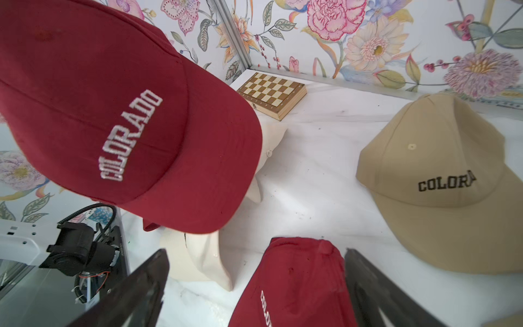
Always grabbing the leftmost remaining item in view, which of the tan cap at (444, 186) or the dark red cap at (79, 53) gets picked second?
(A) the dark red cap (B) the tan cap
(B) the tan cap

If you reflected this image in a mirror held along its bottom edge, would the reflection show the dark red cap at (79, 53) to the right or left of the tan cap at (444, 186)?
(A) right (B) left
(B) left

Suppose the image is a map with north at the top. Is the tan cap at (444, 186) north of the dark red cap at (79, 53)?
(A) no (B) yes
(A) no

